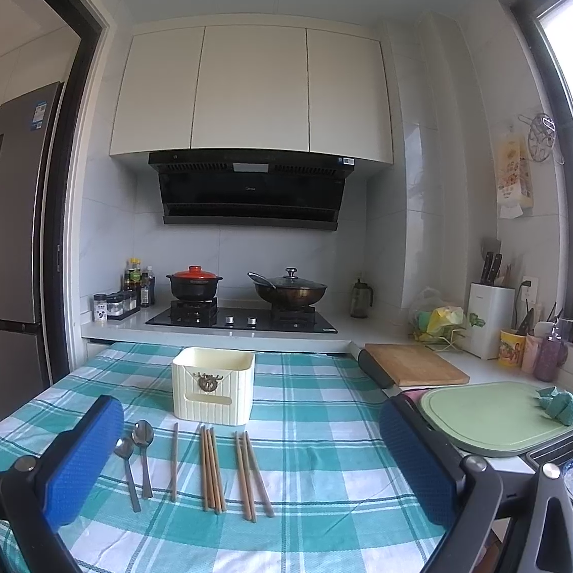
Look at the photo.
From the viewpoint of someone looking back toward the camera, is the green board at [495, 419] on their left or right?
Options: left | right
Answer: left
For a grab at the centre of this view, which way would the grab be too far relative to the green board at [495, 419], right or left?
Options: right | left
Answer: left
